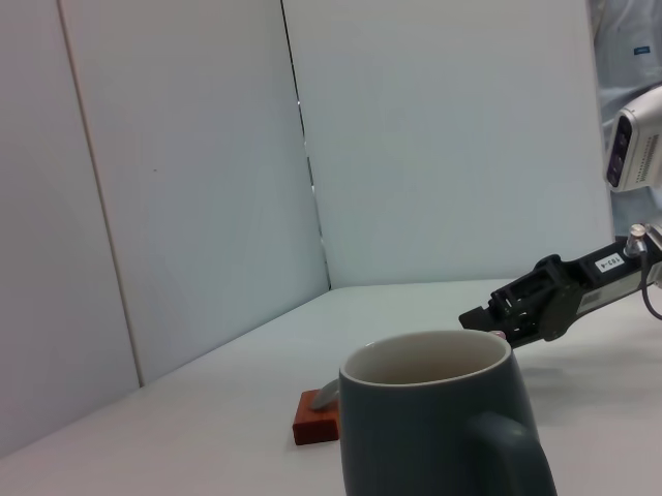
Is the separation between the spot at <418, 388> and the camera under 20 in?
yes
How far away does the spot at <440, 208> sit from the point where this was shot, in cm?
86.6
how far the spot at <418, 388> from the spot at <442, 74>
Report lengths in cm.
65.2
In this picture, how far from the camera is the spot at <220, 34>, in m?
0.789
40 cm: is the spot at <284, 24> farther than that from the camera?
yes
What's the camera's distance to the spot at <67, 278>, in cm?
56.6
